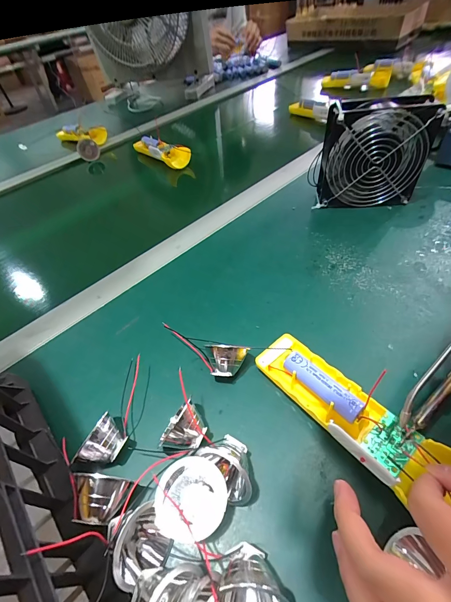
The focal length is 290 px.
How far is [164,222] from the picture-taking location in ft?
3.984

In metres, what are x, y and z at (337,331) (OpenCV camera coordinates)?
(0.111, 0.030, 0.290)

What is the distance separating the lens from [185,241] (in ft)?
1.299

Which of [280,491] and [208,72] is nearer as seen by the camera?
[280,491]

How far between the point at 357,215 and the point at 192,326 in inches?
10.83

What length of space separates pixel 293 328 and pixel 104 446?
19.5 cm

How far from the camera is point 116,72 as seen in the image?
0.864m

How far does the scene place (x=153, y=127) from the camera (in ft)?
1.907

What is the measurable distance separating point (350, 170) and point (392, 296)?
174mm

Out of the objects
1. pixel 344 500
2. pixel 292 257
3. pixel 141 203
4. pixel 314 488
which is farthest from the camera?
pixel 141 203

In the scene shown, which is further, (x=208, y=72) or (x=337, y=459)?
(x=208, y=72)

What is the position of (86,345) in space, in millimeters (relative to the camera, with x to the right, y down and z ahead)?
(-145, 46, 306)

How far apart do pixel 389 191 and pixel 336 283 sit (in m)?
0.170

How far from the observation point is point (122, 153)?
3.085 ft

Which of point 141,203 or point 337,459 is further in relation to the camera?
point 141,203

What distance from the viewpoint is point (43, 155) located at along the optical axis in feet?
2.504

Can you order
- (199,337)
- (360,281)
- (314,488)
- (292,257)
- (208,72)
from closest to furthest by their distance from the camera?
(314,488), (199,337), (360,281), (292,257), (208,72)

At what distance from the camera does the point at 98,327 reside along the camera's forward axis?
12.63 inches

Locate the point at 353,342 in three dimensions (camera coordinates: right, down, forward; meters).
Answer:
(0.123, 0.040, 0.281)

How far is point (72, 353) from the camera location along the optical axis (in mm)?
300

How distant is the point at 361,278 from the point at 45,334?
1.164 feet

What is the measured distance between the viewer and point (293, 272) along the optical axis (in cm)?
34.4

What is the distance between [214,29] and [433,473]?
1.465 meters
